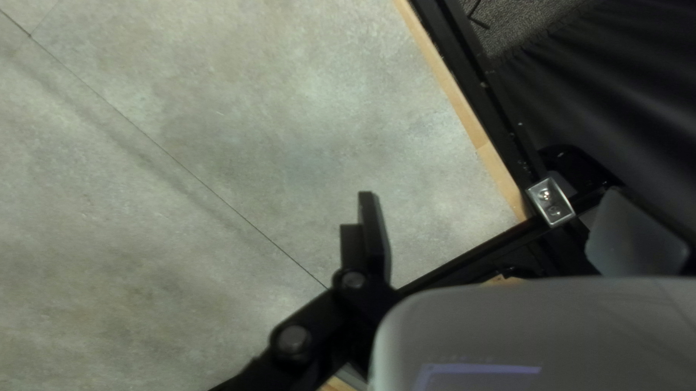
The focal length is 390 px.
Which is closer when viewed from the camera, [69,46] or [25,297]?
[69,46]

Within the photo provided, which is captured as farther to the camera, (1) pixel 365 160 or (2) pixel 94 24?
(1) pixel 365 160

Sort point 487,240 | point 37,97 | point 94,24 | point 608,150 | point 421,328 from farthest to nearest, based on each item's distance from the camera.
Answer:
point 608,150, point 487,240, point 37,97, point 94,24, point 421,328

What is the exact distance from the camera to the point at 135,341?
0.362m

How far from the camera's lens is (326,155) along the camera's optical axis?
0.261 m

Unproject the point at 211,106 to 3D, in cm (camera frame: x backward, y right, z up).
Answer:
(-23.7, -8.2, 5.6)

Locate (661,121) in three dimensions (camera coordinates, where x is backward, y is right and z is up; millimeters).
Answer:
(-609, 493, 120)

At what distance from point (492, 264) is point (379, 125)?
144 millimetres

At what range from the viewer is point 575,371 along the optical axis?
0.211 ft

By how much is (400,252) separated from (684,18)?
77.8 centimetres

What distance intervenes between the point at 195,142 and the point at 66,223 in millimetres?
121

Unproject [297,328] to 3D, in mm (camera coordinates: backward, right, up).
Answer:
(-96, -12, -32)

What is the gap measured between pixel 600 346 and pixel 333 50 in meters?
0.196

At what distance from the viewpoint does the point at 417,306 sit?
0.258 ft

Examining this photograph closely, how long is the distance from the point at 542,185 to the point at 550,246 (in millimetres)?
43

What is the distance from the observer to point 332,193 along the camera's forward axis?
0.912ft

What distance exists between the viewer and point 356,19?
0.214 metres

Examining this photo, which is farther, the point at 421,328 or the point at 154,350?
the point at 154,350

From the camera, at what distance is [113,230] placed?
0.940 feet

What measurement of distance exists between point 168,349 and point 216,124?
0.808 ft

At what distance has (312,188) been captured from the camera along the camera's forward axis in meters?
0.275

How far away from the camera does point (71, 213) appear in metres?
0.276

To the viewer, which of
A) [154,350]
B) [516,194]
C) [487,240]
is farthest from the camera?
[154,350]
